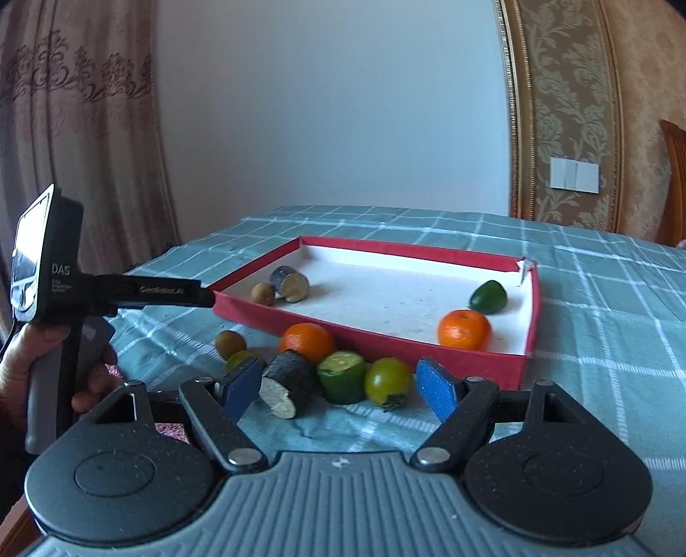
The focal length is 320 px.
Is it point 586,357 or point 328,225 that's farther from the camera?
Point 328,225.
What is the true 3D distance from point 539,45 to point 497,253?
70.9 centimeters.
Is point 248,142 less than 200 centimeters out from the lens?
Yes.
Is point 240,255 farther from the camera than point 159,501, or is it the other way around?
Point 240,255.
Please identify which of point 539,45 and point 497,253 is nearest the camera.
Point 497,253.
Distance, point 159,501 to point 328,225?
64.2 centimeters.
